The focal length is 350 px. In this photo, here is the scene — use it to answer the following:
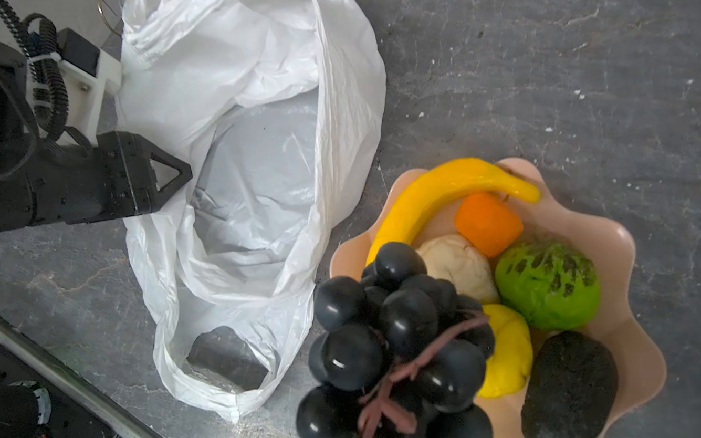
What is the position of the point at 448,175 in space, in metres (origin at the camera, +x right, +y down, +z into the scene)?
(0.080, -0.032, 0.289)

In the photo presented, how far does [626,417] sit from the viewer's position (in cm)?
27.6

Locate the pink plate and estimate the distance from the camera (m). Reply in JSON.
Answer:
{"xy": [617, 260], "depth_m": 0.264}

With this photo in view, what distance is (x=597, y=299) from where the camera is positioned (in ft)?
0.807

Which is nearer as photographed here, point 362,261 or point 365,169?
point 362,261

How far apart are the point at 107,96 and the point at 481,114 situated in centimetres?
39.4

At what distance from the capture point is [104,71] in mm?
336

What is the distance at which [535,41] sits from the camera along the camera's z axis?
419mm

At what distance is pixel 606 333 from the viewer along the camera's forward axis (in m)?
0.263

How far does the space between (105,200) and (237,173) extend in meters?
0.145

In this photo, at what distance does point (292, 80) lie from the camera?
0.366m

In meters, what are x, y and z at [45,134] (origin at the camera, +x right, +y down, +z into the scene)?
(-0.238, -0.061, 0.296)

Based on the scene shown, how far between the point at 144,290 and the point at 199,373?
100 millimetres

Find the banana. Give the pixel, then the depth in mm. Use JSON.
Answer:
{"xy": [430, 195], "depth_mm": 290}

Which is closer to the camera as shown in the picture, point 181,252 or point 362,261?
point 362,261

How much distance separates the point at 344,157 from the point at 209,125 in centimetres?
21.8

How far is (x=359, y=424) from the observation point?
90 mm

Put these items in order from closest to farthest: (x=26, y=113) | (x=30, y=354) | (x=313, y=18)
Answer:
(x=26, y=113) → (x=313, y=18) → (x=30, y=354)

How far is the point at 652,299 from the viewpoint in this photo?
0.303 metres
